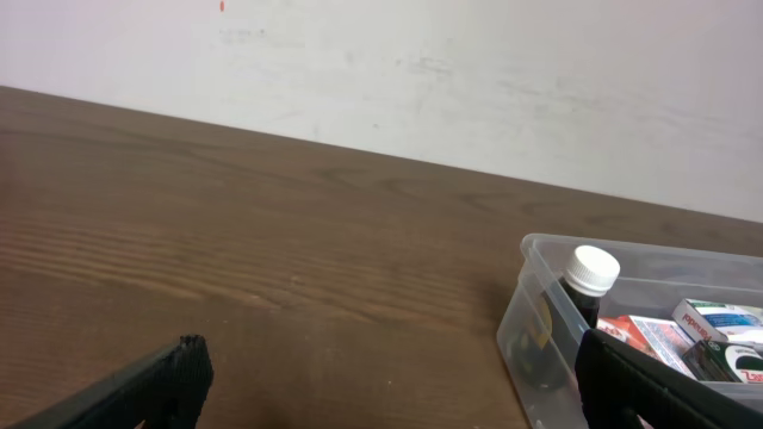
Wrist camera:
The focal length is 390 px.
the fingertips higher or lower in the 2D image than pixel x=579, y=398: higher
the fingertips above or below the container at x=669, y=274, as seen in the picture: below
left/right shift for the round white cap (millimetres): right: 135
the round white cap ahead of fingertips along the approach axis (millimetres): 138
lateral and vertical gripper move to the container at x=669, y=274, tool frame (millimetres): right: 252; down: 124
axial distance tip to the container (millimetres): 211
